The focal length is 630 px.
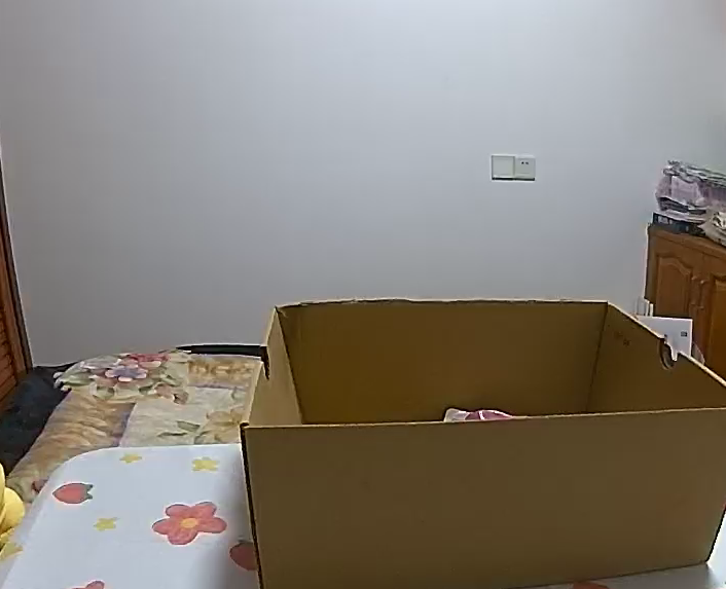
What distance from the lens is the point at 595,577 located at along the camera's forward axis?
1.160 ft

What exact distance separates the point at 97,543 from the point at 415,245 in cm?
197.9

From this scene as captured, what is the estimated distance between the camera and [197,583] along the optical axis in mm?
360

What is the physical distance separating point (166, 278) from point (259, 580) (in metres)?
2.000

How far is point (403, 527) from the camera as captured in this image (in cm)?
33.0

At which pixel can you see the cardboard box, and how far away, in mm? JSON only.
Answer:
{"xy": [486, 497], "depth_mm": 327}

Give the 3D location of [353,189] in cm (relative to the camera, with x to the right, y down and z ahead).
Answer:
(-3.3, -37.5, 223.2)

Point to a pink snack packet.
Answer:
(476, 415)

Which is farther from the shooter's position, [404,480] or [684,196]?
[684,196]

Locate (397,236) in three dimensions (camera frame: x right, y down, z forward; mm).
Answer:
(124, -211, 2293)

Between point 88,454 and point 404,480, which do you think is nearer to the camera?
point 404,480

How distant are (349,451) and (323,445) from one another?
0.014 m

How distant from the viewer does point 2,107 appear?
2006 millimetres

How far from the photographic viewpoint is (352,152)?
220.0 centimetres

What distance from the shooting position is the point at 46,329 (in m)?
2.231

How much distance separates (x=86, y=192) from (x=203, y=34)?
0.699 meters

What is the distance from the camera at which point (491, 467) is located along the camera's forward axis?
0.322 m

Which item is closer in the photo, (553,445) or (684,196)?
(553,445)

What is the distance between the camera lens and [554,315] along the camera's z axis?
0.548 meters
